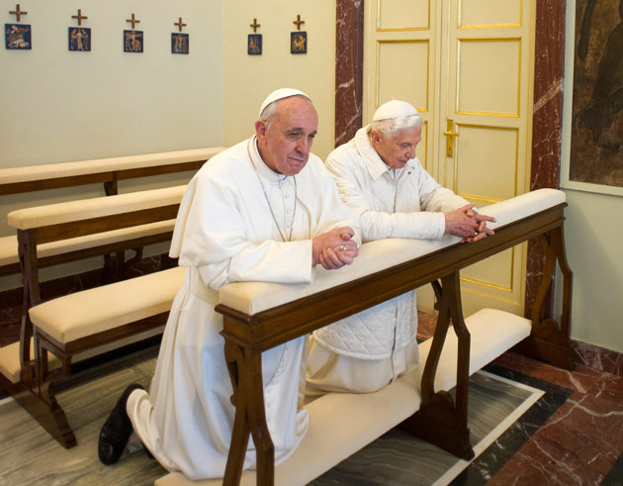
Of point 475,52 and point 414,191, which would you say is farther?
point 475,52

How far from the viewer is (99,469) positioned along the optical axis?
3.45 m

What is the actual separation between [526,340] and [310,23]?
9.83 ft

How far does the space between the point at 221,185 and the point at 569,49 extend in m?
2.56

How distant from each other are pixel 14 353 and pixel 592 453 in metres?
3.19

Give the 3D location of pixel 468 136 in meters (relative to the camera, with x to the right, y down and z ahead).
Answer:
(1.07, -0.73, 4.93)

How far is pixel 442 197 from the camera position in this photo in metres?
3.85

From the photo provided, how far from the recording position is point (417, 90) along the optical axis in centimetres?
517

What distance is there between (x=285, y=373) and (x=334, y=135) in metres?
3.22

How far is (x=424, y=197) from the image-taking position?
3926 millimetres

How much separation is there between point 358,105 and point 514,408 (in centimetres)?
261

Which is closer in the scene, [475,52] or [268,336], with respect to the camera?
[268,336]

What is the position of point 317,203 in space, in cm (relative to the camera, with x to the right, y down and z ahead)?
(3, -17, 316)

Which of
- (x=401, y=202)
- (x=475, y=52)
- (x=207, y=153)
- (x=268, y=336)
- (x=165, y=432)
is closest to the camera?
(x=268, y=336)

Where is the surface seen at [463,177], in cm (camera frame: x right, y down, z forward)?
(105, -45, 500)

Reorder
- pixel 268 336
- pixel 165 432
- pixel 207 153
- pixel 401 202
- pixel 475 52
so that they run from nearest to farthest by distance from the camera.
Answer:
pixel 268 336, pixel 165 432, pixel 401 202, pixel 475 52, pixel 207 153

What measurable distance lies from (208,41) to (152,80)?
0.68 m

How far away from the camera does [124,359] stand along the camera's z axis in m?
4.65

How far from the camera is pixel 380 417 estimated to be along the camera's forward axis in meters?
3.30

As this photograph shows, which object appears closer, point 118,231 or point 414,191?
point 414,191

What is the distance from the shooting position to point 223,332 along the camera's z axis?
8.33 ft

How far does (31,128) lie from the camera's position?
5.52m

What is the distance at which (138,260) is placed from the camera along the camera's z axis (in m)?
5.74
